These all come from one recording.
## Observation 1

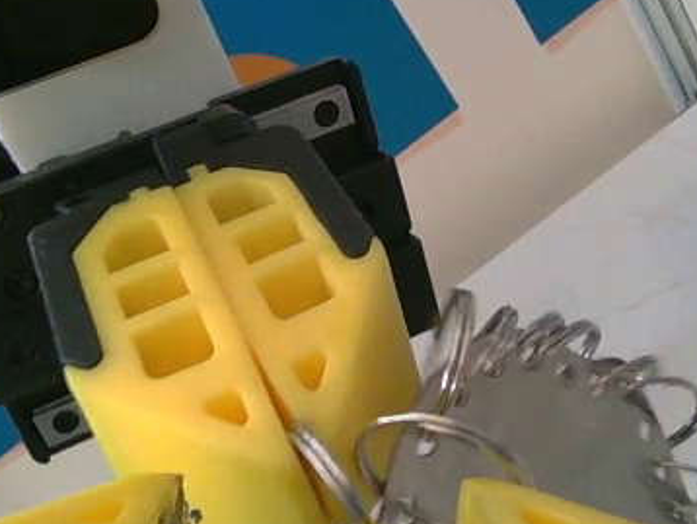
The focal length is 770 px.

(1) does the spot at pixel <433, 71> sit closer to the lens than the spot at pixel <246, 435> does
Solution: no
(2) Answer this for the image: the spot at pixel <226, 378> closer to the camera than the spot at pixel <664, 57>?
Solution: yes
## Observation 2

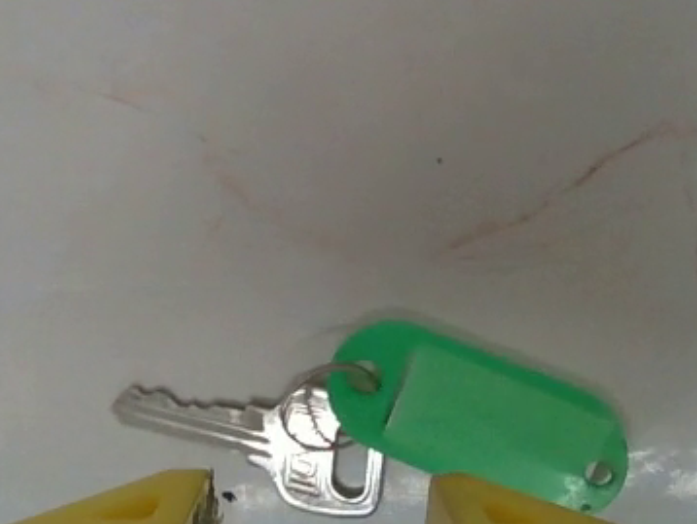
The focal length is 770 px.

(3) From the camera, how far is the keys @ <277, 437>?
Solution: 138 millimeters
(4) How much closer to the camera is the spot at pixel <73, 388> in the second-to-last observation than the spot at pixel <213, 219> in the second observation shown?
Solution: 24 millimeters
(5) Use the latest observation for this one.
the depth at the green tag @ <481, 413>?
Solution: 125 millimeters
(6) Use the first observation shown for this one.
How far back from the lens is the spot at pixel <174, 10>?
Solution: 151 millimeters
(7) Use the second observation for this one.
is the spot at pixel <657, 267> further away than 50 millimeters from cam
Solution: yes
